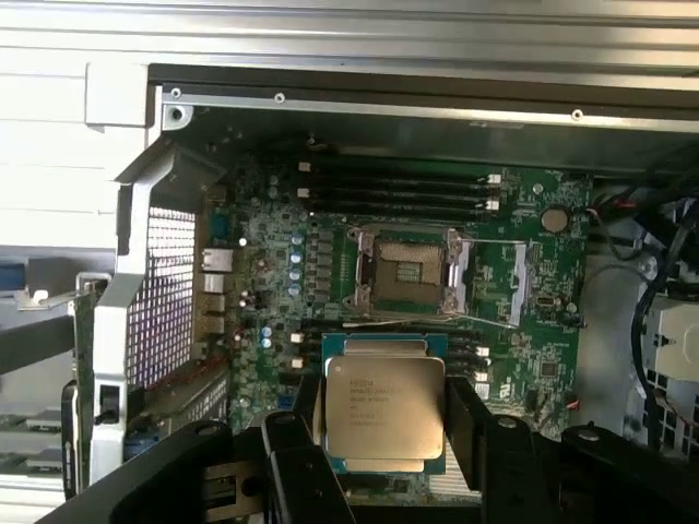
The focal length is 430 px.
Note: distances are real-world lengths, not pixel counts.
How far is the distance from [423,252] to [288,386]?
0.160 metres

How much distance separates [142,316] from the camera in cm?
23.2

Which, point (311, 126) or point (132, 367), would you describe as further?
point (311, 126)

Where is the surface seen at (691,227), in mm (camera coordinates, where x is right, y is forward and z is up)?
(254, 315, 29)

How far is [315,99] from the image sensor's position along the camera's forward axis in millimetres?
202

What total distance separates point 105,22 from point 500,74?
35.0 centimetres

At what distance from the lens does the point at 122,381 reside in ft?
0.699

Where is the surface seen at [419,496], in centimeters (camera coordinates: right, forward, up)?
(6.1, 36.3, -19.5)

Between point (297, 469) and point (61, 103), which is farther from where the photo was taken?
point (61, 103)

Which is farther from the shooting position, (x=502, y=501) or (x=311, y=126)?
(x=311, y=126)

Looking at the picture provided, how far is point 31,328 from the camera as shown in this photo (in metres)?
0.332

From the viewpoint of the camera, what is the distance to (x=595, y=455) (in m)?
0.089

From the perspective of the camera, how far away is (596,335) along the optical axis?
36.2 cm

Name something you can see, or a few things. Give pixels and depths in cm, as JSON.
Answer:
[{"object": "cpu", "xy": [384, 407], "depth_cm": 13.5}]

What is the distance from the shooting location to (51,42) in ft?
1.250

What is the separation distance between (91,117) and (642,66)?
0.409 m

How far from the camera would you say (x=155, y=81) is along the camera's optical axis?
0.205 meters

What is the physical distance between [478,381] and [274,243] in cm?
20.3
